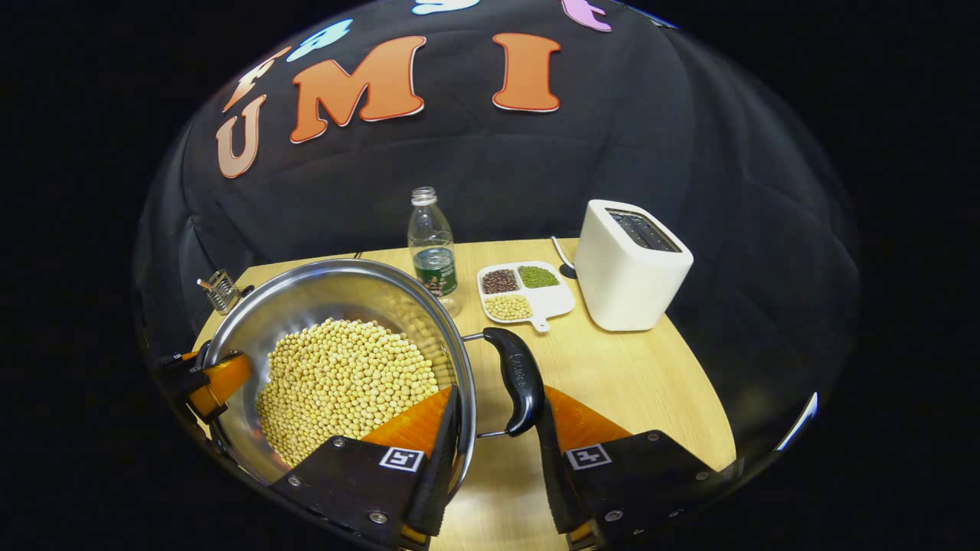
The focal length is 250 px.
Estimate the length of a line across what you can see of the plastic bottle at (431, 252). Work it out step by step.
True size ≈ 5.0 cm
Edge pixels: (412, 254), (452, 250)
Apparent size = √((452 - 412)² + (254 - 250)²) = 40 px
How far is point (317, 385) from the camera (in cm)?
15.0
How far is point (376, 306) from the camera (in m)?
0.195
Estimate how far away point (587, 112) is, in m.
0.404
